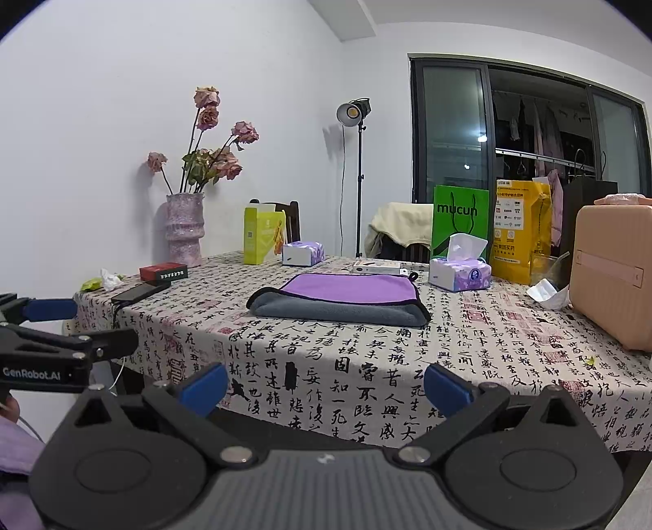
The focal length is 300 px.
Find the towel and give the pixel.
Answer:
(340,300)

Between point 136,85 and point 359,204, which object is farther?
point 359,204

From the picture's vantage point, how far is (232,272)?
0.838 meters

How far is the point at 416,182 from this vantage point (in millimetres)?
2270

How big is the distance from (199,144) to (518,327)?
1173mm

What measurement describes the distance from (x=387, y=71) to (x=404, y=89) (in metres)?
0.238

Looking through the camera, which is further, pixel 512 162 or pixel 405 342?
pixel 512 162

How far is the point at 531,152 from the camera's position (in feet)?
8.697

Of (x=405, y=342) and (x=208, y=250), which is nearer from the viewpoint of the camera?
(x=405, y=342)

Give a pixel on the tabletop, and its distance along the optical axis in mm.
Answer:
[469, 347], 381 mm

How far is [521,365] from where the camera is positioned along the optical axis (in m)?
0.319

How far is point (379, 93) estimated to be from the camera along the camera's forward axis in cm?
209.9

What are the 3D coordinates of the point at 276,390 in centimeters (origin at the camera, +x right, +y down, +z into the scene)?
(-7.1, 13.3, 39.7)

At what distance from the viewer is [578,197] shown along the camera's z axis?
0.562 m

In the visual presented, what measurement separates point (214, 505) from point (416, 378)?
0.313 meters

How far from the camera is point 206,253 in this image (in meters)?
1.140

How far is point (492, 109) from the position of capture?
187.1cm

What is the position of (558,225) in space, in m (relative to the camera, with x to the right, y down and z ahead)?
(2.166, -0.640, 2.193)

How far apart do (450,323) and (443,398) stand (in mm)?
392
